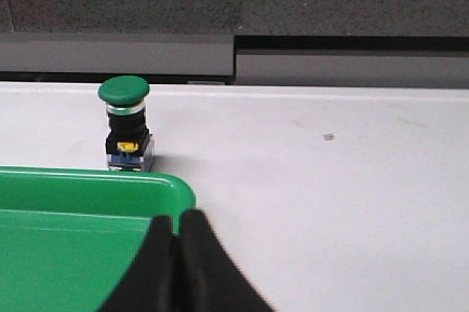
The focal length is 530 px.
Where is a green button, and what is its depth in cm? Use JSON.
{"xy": [122, 91], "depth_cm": 38.7}
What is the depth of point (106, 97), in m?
0.38
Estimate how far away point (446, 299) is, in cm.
30.7
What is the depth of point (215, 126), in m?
0.48
